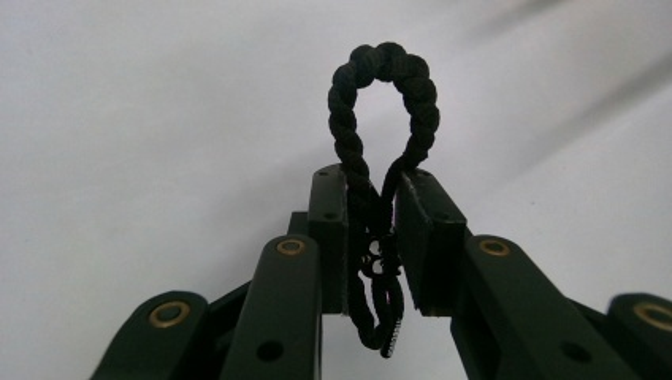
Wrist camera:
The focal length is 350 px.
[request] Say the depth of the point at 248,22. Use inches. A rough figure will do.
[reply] 6 inches
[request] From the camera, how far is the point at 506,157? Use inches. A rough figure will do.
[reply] 7 inches
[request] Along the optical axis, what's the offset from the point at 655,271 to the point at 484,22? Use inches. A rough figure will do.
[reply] -1 inch
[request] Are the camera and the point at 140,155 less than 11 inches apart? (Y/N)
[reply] Y
